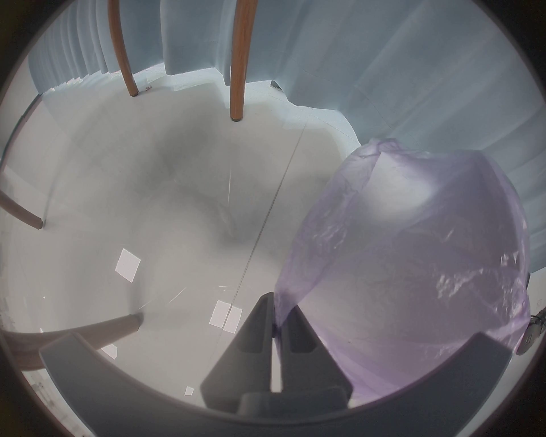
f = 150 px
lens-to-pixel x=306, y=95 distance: 26.9 centimetres
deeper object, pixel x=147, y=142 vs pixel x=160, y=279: pixel x=147, y=142
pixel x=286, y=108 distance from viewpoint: 32.0 centimetres
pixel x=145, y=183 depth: 19.3 centimetres
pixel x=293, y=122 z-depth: 31.1 centimetres
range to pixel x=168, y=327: 15.2 centimetres
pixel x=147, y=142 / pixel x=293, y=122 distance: 31.8 centimetres
